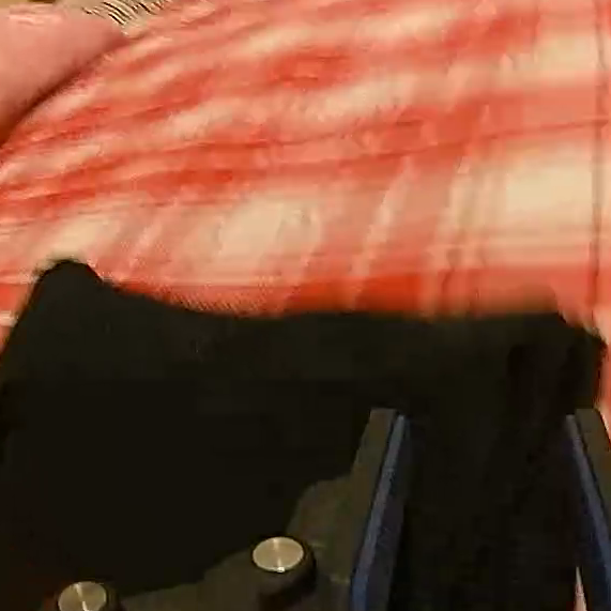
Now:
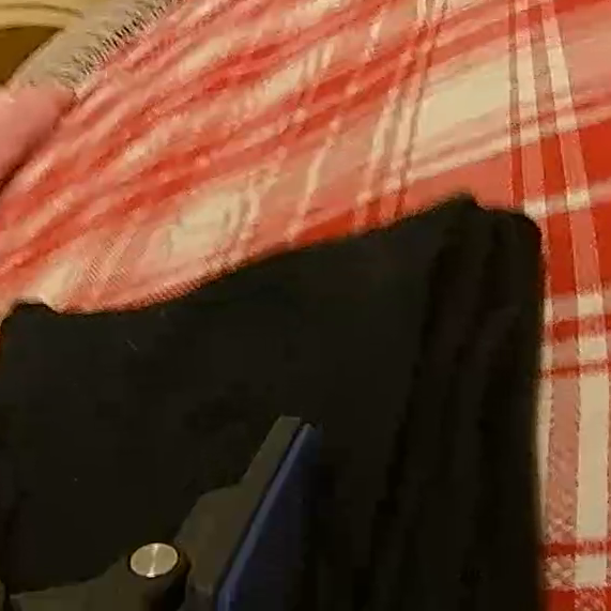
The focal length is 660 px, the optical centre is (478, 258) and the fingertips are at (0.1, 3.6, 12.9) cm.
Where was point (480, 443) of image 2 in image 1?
[545, 546]
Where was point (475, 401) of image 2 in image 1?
[543, 506]
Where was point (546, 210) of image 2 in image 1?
out of view
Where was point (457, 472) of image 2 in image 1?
[526, 548]
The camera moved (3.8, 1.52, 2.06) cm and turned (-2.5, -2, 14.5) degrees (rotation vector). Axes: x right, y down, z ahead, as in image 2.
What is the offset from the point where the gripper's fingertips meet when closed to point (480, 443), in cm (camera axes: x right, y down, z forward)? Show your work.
Match in image 1: (545, 546)
Lens distortion: significant, but it mostly cancels in the depth
With the camera's turn undone = (545, 546) rotated by (2.5, 2, -14.5) degrees = (633, 486)
Shift in x = 633 - 480 = 153 px
Pixels from centre = 633 - 478 = 155 px
Depth = (focal length * move right - pixels from centre * move ahead) / shift = (660 * 3.8 - 155 * 2.06) / 153 = (2508 - 319.3) / 153 = 2188.7 / 153 = 14.3 cm
Right of the camera = (x - centre x) * depth / focal length = (480 - 478) * 14.3 / 660 = 0.0 cm
Down from the camera = (y - centre y) * depth / focal length = (443 - 258) * 14.3 / 660 = 4.0 cm
Offset = (right, down, depth) - fingertips = (0.0, 4.0, 14.3) - (0.1, 3.6, 12.9) = (-0.1, 0.4, 1.4) cm
Between the fingers? maybe
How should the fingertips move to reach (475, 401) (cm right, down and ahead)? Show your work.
Match in image 1: (543, 506)
Lens distortion: significant, but it mostly cancels in the depth
With the camera's turn undone = (543, 506) rotated by (2.5, 2, -14.5) degrees = (621, 449)
Shift in x = 621 - 475 = 146 px
Pixels from centre = 621 - 478 = 143 px
Depth = (focal length * move right - pixels from centre * move ahead) / shift = (660 * 3.8 - 143 * 2.06) / 146 = (2508 - 294.58) / 146 = 2213.42 / 146 = 15.2 cm
Right of the camera = (x - centre x) * depth / focal length = (475 - 478) * 15.2 / 660 = -0.1 cm
Down from the camera = (y - centre y) * depth / focal length = (401 - 258) * 15.2 / 660 = 3.3 cm
Offset = (right, down, depth) - fingertips = (-0.1, 3.3, 15.2) - (0.1, 3.6, 12.9) = (-0.2, -0.3, 2.3) cm
Between the fingers? no
